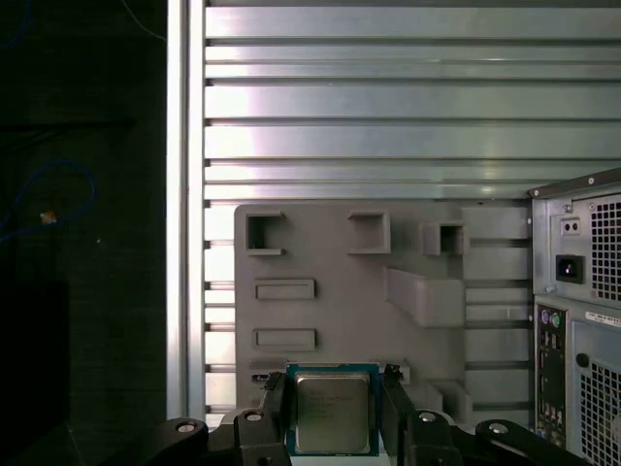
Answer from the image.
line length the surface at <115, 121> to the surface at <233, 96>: 1.04 meters
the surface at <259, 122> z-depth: 0.38 meters
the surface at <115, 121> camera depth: 1.23 meters
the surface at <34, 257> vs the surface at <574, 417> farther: the surface at <34, 257>
